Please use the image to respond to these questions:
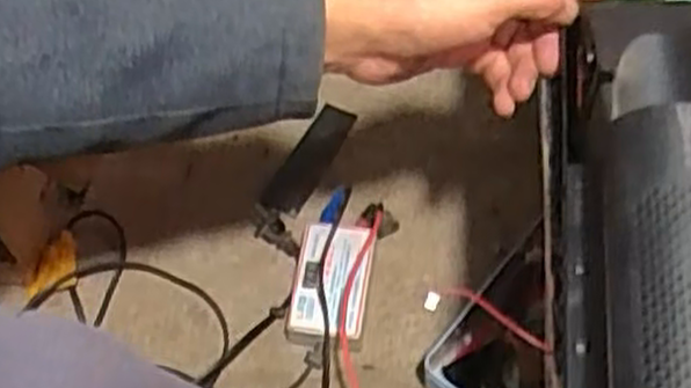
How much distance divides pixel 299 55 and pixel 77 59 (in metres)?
0.103

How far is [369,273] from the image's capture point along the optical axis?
0.753m

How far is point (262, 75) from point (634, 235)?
190 millimetres

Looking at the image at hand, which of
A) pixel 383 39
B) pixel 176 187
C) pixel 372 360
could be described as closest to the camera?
pixel 383 39

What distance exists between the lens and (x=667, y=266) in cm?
33.7

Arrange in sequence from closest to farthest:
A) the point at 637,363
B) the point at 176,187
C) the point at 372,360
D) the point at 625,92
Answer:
1. the point at 637,363
2. the point at 625,92
3. the point at 372,360
4. the point at 176,187

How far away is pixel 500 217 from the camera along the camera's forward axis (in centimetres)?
76.0

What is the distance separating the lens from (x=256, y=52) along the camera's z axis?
1.437 feet

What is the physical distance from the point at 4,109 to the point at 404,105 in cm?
47.3

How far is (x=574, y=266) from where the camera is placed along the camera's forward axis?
1.295 feet

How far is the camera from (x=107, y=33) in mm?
416

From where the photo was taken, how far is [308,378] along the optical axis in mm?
716

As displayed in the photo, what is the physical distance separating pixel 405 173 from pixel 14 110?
43.5 centimetres

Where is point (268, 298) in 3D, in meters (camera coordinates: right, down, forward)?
(-0.062, 0.084, 0.739)

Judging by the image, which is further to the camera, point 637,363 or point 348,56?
point 348,56

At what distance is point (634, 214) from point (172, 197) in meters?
0.525

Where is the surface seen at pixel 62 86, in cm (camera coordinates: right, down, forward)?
(-12.9, -4.9, 41.8)

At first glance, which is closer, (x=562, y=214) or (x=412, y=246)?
(x=562, y=214)

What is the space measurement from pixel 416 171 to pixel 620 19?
36.7 centimetres

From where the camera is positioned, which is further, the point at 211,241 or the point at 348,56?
the point at 211,241

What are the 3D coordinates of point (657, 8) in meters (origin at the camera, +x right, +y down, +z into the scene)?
(0.152, -0.090, 0.452)

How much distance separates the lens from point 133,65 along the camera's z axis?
426mm

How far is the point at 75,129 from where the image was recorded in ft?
1.415
